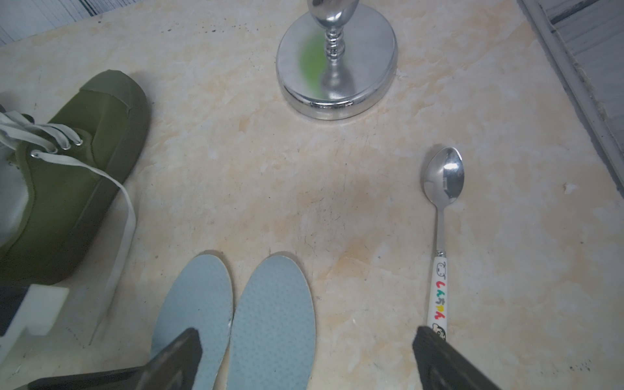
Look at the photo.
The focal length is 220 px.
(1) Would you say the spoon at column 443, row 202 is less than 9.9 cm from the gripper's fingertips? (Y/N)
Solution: N
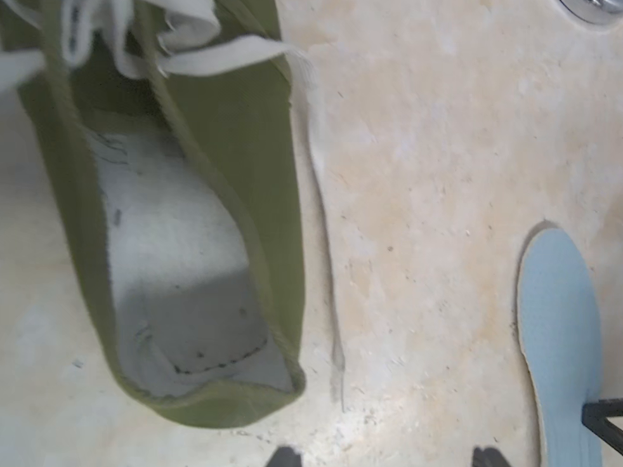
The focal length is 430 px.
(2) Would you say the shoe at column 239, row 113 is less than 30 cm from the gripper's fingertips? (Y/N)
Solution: Y
